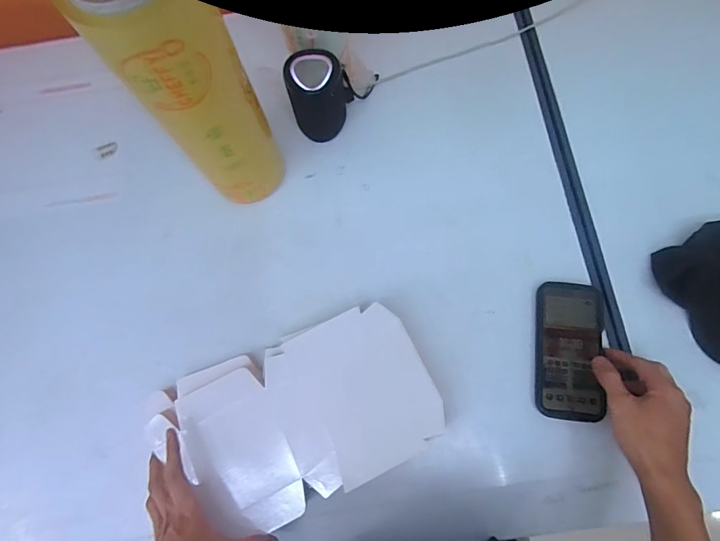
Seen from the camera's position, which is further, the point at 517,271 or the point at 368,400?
the point at 517,271

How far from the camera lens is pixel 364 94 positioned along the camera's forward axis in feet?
2.034

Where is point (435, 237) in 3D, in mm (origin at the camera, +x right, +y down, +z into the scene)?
(106, -47, 564)

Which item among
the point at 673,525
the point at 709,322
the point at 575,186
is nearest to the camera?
the point at 673,525

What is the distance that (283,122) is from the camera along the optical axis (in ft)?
1.973

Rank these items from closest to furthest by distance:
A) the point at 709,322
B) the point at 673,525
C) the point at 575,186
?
the point at 673,525, the point at 709,322, the point at 575,186

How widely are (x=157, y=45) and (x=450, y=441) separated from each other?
1.653ft

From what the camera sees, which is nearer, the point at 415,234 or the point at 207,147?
the point at 207,147

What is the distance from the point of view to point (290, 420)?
474mm

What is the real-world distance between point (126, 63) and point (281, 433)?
1.306 ft

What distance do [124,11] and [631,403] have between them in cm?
56.7

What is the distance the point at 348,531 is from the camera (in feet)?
1.591

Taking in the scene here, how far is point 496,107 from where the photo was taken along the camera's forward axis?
61.5cm

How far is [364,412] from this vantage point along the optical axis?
0.472m

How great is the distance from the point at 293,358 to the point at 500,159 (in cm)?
41.2

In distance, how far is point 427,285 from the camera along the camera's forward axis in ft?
1.793

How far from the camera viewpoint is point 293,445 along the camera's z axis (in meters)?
0.467

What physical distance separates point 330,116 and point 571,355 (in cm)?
45.1

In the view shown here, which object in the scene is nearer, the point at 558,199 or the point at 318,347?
the point at 318,347

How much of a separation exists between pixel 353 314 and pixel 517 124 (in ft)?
1.261

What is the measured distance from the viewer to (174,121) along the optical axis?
1.335 ft

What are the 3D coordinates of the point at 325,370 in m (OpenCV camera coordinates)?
(-0.041, 0.120, 0.483)

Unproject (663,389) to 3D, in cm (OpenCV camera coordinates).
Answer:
(31.9, 12.5, 42.3)
